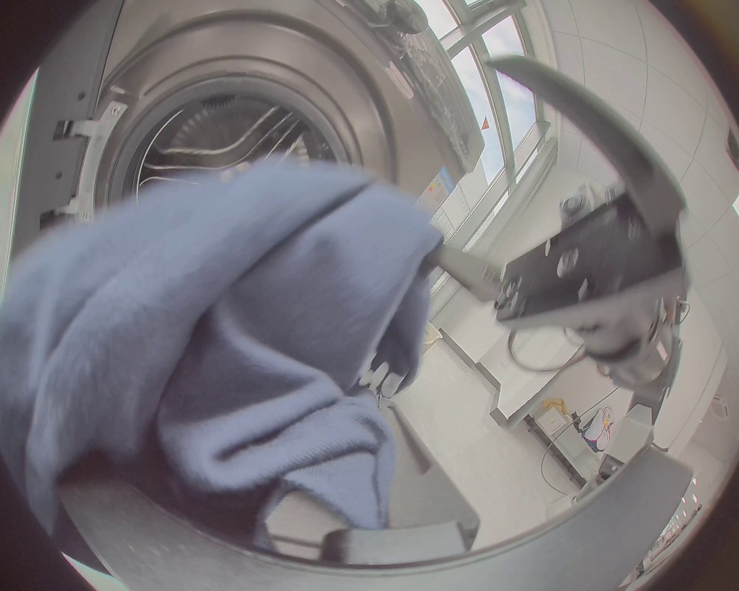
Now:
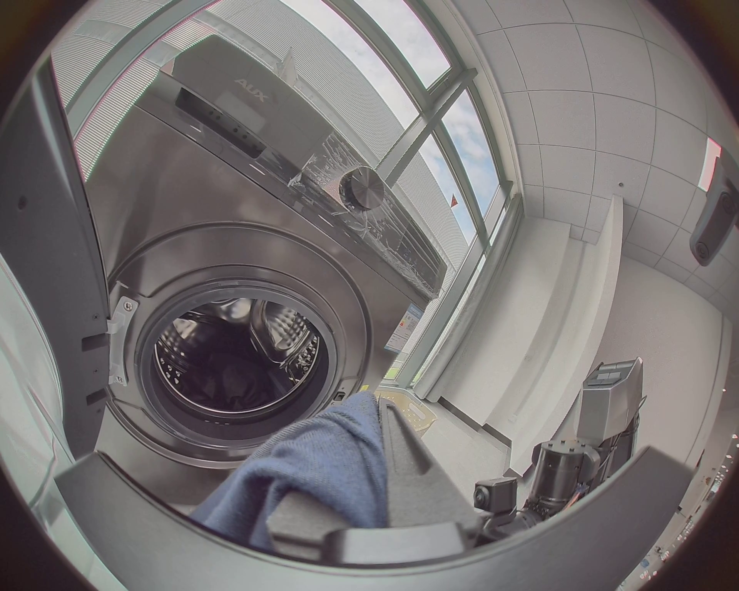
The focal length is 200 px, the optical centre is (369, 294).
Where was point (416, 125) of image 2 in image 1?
[452, 35]
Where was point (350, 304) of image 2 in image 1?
[377, 135]
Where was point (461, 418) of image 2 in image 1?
[457, 352]
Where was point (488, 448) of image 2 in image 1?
[478, 386]
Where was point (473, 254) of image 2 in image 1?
[497, 187]
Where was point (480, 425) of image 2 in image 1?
[474, 362]
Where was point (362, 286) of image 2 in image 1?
[394, 116]
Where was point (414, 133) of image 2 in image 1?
[449, 41]
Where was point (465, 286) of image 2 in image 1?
[484, 218]
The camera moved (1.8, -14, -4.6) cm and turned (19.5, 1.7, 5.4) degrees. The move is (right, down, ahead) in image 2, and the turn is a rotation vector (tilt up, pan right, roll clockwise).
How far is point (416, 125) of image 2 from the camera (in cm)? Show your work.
Match in image 1: (452, 35)
Lens distortion: too large to triangulate
Depth by eye ≈ 105.2 cm
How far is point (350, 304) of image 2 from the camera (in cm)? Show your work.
Match in image 1: (377, 135)
Lens distortion: too large to triangulate
Depth by eye ≈ 32.4 cm
